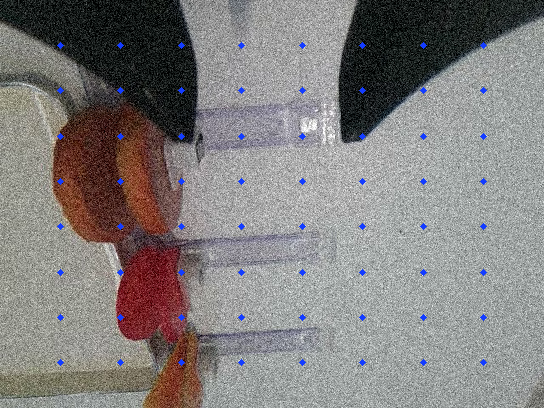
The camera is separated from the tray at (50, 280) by 418 millimetres.
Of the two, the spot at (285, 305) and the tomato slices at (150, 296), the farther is the spot at (285, 305).
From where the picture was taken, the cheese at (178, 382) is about 420 millimetres away.
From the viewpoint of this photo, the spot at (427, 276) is 439 millimetres away.
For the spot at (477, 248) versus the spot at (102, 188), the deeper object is the spot at (477, 248).
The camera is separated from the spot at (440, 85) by 320 millimetres.
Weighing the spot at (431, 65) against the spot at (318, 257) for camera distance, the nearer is the spot at (431, 65).
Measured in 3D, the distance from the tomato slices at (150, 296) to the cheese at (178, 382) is 125 millimetres.
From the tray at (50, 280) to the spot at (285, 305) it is 240 millimetres.
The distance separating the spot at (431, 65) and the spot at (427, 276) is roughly 395 millimetres.
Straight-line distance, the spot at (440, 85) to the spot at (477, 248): 181 millimetres.
